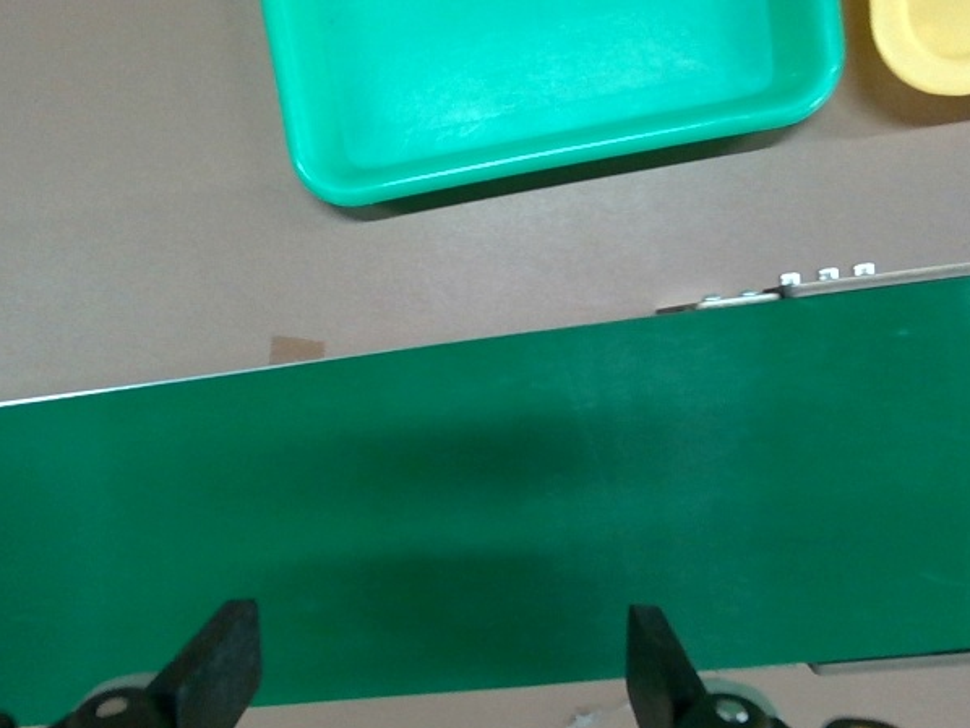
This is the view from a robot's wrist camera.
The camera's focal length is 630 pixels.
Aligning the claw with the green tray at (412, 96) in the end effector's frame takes 3 cm left and 19 cm up.
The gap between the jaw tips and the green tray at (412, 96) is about 25 cm.
